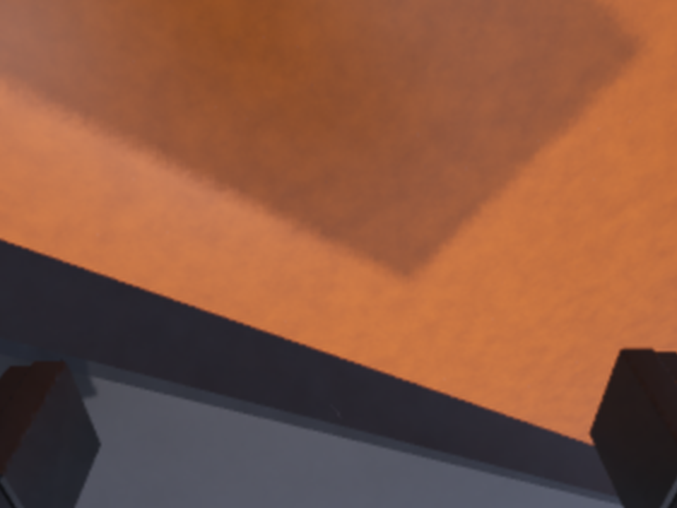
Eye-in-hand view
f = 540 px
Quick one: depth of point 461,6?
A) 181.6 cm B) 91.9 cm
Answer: B
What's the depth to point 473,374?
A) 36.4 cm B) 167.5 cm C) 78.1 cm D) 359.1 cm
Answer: B
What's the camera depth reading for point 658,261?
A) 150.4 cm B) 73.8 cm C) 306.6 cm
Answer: A
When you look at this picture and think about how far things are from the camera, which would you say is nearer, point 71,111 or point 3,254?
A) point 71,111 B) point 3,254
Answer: B
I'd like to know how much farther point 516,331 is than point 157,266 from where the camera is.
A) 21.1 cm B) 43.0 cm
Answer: B
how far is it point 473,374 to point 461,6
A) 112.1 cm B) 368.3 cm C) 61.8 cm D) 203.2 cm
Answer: A
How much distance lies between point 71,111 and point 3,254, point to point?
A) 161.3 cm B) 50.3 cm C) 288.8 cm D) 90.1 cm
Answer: D
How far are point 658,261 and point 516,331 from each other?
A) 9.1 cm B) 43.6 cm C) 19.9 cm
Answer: B
